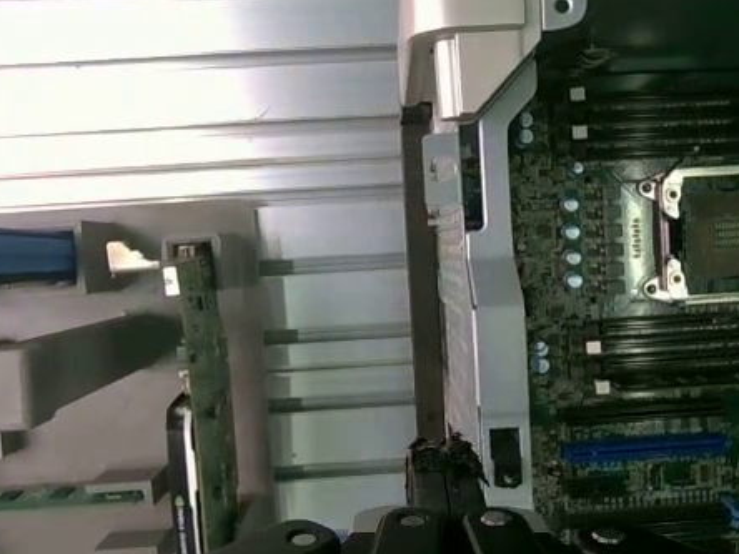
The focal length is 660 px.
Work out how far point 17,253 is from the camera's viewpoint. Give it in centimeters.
29.5
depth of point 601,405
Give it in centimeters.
35.7
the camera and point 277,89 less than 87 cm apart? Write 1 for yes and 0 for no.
1
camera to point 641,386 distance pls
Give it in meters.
0.353
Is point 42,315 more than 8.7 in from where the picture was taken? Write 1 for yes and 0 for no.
1
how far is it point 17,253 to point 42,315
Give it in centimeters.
9.6
